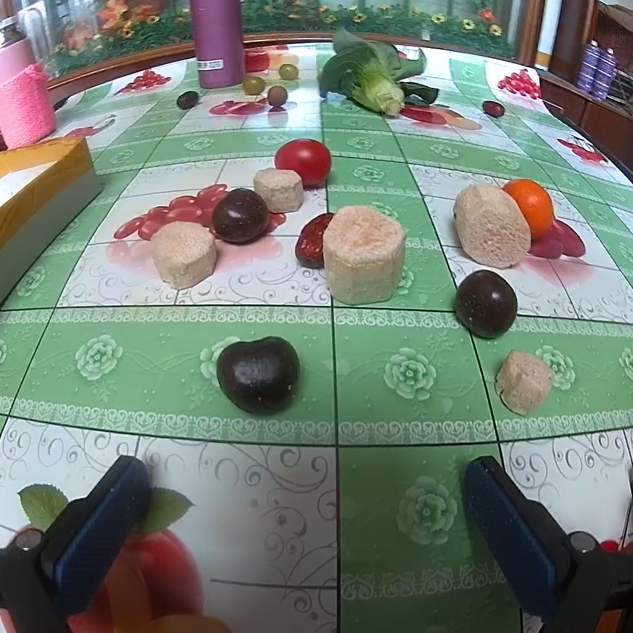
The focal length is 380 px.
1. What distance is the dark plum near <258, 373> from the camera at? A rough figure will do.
approx. 11 cm
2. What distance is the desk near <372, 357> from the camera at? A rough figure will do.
approx. 14 cm
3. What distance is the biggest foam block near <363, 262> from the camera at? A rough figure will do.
approx. 13 cm
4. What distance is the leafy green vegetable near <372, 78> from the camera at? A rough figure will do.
approx. 28 cm
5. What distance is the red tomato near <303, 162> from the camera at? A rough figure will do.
approx. 19 cm
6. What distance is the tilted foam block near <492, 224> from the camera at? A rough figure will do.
approx. 16 cm
